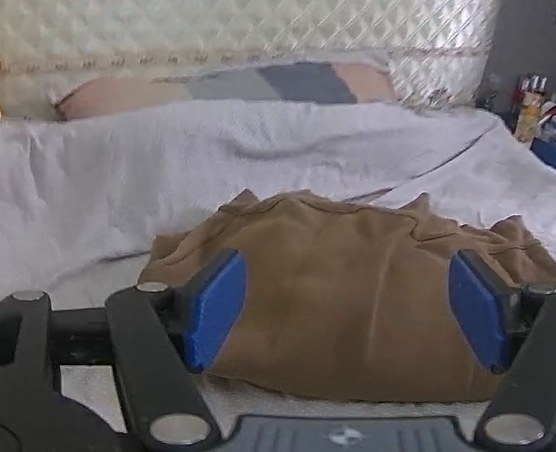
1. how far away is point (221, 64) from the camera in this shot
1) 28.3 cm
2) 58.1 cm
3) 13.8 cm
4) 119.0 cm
4
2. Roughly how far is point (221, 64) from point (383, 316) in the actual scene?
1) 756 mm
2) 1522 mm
1
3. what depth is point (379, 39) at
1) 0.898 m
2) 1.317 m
2
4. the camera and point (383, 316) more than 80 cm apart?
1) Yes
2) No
2
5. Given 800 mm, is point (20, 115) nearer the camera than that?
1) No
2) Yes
1
